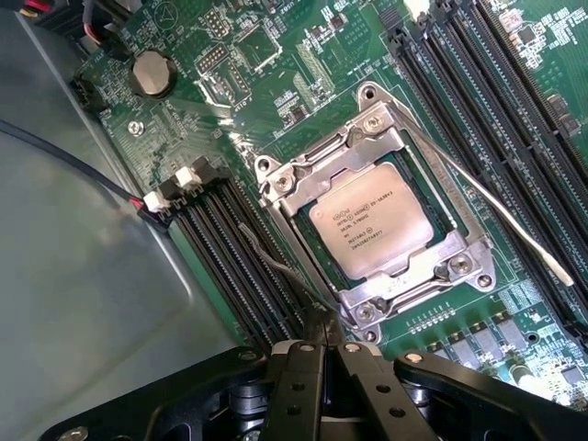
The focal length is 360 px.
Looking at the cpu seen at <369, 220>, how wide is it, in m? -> About 0.043 m across.
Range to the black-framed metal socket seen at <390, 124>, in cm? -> Roughly 14.7 cm.
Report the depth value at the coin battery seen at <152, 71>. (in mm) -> 170 mm.
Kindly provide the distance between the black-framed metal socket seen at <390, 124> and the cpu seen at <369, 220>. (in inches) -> 1.6 in or so.
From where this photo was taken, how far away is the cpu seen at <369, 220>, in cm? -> It's about 15.4 cm away.
